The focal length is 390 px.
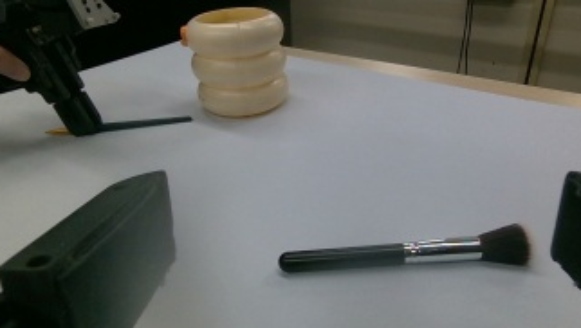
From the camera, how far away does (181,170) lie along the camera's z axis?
348 millimetres

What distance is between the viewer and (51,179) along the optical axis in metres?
0.356

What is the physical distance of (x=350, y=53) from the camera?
172.1 cm

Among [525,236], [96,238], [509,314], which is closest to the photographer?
[96,238]

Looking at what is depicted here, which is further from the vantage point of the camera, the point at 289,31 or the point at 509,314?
the point at 289,31

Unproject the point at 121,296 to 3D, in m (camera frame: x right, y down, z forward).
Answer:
(-0.029, 0.023, 0.072)

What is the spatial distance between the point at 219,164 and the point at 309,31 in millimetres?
1575

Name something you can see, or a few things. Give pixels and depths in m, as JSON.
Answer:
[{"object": "black-handled makeup brush", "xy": [403, 255], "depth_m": 0.228}]

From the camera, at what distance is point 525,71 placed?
135.6 centimetres

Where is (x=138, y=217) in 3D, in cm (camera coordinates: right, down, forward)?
(-2.8, 1.0, 7.6)

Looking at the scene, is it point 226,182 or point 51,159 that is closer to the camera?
point 226,182

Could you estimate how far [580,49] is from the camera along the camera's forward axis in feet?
4.046

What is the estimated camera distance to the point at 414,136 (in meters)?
0.363

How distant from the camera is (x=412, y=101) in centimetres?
42.9

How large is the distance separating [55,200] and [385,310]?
26.9 cm

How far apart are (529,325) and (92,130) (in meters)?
0.417

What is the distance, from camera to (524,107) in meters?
0.396

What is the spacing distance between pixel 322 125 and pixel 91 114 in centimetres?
24.0
